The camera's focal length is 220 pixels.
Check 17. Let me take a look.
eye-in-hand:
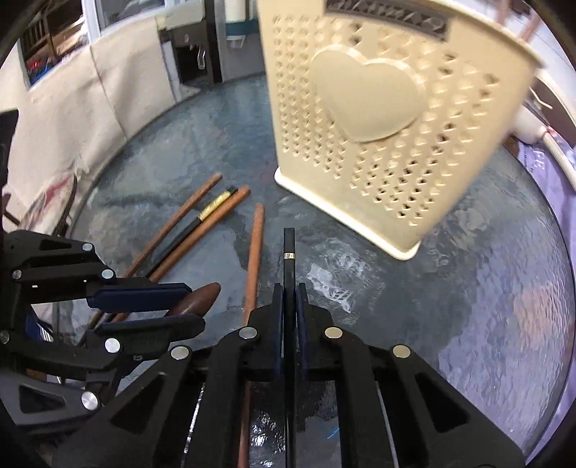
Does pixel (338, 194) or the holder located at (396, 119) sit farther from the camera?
pixel (338, 194)
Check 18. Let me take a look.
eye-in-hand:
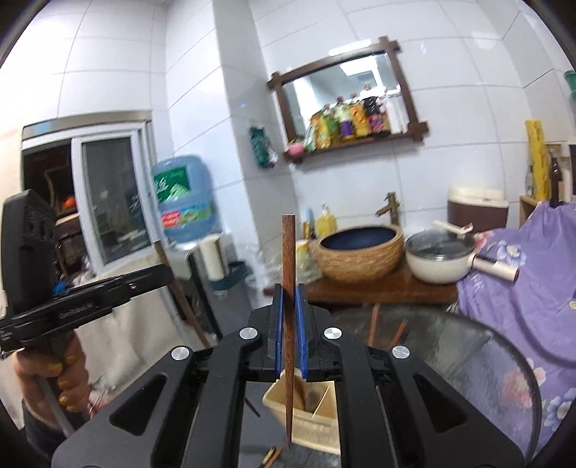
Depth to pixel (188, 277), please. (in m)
0.844
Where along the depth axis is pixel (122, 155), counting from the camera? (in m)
0.893
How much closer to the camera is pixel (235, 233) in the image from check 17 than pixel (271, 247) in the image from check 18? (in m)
0.865
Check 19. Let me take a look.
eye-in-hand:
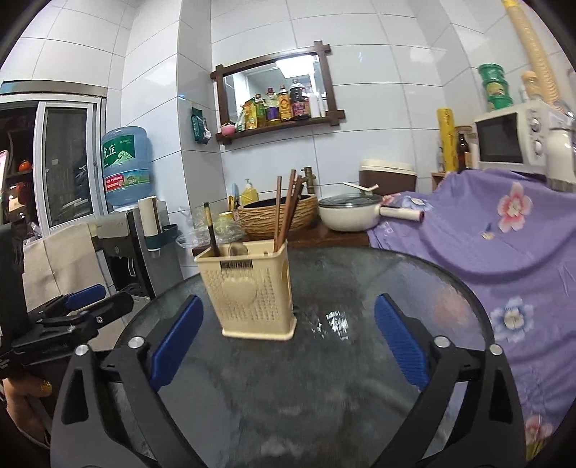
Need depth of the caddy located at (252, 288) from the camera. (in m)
0.321
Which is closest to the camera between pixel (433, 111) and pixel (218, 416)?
pixel (218, 416)
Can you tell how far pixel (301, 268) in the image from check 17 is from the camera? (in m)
0.146
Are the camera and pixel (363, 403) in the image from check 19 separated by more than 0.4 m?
Nope.
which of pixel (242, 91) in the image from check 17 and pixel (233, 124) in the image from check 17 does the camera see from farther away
pixel (242, 91) in the image from check 17
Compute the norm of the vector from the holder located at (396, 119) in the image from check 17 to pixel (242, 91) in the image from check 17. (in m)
0.325
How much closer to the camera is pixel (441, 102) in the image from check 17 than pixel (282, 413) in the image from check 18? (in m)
0.167
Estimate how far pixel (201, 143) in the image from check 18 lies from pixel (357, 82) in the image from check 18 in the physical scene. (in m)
0.863
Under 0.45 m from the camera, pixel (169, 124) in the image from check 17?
Yep.
